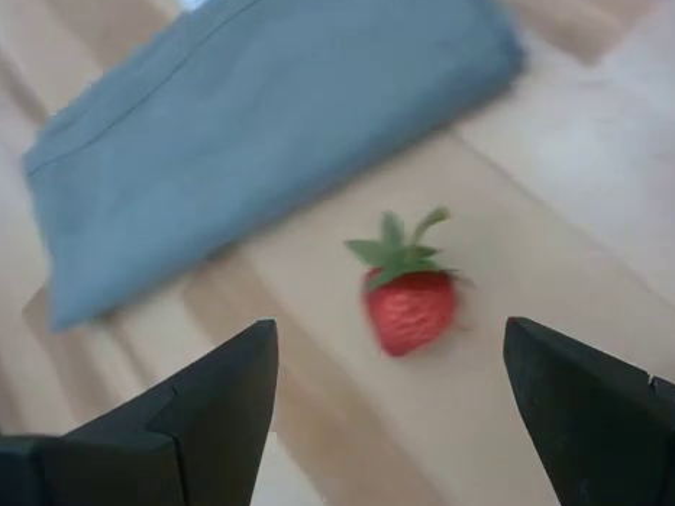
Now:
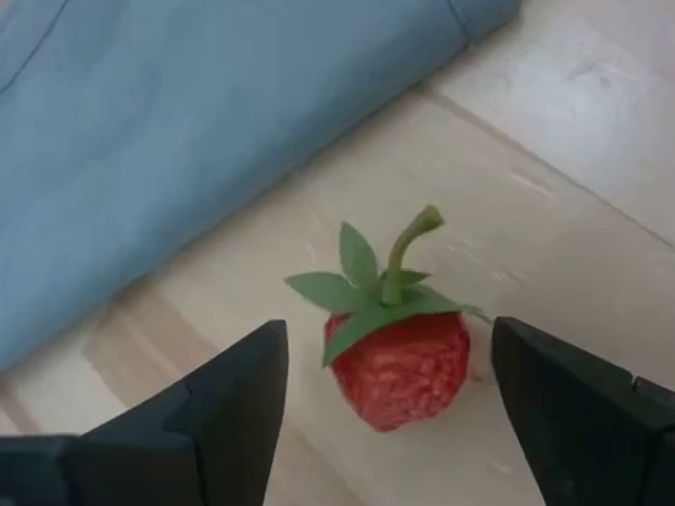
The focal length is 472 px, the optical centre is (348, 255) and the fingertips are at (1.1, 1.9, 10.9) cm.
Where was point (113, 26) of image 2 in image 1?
[232, 65]
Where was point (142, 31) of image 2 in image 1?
[253, 70]
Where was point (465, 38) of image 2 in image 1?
[477, 94]
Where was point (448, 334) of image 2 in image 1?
[441, 286]
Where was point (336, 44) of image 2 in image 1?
[391, 94]
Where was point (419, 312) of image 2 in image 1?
[426, 270]
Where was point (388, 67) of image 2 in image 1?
[424, 112]
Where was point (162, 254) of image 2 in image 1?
[247, 228]
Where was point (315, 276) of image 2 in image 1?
[363, 241]
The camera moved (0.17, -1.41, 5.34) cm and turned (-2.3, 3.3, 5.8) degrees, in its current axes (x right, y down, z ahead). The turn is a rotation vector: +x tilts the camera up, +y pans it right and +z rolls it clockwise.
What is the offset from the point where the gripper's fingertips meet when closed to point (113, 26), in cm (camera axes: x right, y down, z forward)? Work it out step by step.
Match in image 1: (232, 65)
Lens distortion: small
Corrected for the turn = (232, 65) rotated by (2.3, -3.3, -5.8) degrees = (180, 54)
Parallax in x = 180 - 113 = 67 px
Pixels from centre = 180 - 348 = -168 px
Depth = (focal length · move right - pixels from centre · move ahead) / parallax = (472 · 0.17 - (-168) · 5.34) / 67 = (80.24 - (-897.12)) / 67 = 977.36 / 67 = 14.6 cm
Right of the camera = (x - centre x) · depth / focal length = (113 - 348) · 14.6 / 472 = -7.3 cm
Down from the camera = (y - centre y) · depth / focal length = (26 - 255) · 14.6 / 472 = -7.1 cm
Offset = (right, down, depth) - fingertips = (-7.3, -7.1, 14.6) - (1.1, 1.9, 10.9) = (-8.4, -9.0, 3.7) cm
Between the fingers? no
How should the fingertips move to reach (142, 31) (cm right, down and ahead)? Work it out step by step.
Match in image 1: (253, 70)
Lens distortion: small
Corrected for the turn = (253, 70) rotated by (2.3, -3.3, -5.8) degrees = (203, 57)
Parallax in x = 203 - 142 = 61 px
Pixels from centre = 203 - 348 = -145 px
Depth = (focal length · move right - pixels from centre · move ahead) / parallax = (472 · 0.17 - (-145) · 5.34) / 61 = (80.24 - (-774.3)) / 61 = 854.54 / 61 = 14.0 cm
Right of the camera = (x - centre x) · depth / focal length = (142 - 348) · 14.0 / 472 = -6.1 cm
Down from the camera = (y - centre y) · depth / focal length = (31 - 255) · 14.0 / 472 = -6.6 cm
Offset = (right, down, depth) - fingertips = (-6.1, -6.6, 14.0) - (1.1, 1.9, 10.9) = (-7.2, -8.5, 3.1) cm
Between the fingers? no
